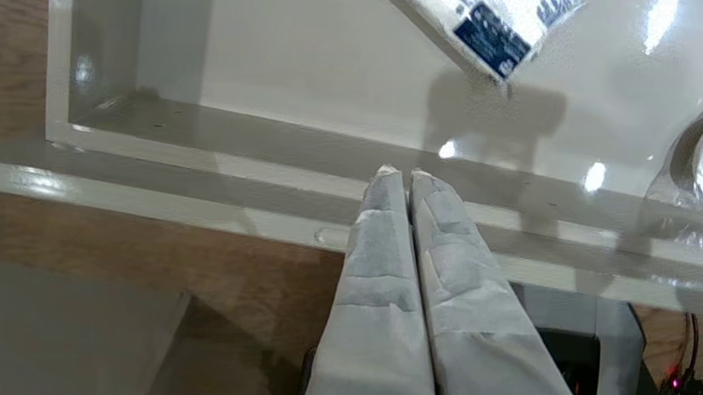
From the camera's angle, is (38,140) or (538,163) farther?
(538,163)

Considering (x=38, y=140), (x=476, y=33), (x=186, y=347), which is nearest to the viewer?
(x=38, y=140)

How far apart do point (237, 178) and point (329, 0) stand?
8.35 inches

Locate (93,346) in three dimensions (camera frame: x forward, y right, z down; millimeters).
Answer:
(834, -392, 227)

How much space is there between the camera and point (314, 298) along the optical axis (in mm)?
1039

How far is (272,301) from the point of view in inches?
40.73

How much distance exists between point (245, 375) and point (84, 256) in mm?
373

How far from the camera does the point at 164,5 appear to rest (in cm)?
51.0

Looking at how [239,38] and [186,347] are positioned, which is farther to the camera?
[186,347]

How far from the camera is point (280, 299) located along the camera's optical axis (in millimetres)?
1035

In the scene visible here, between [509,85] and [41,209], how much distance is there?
0.827m

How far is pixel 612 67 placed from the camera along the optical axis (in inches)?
21.73

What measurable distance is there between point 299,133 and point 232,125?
61mm

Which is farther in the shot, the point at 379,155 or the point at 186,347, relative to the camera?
the point at 186,347

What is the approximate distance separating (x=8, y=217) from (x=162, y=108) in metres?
0.673

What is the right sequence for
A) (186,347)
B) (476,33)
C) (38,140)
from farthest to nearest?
(186,347) > (476,33) > (38,140)

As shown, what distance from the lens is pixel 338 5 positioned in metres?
0.518

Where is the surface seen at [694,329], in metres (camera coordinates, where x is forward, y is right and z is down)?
(1.105, 0.692, 0.267)

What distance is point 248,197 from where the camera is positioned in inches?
14.60

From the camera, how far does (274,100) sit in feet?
1.774

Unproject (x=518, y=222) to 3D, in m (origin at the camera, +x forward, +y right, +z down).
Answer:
(0.429, 0.128, 0.020)

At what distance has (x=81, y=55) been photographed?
397mm

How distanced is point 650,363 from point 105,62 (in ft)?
3.752
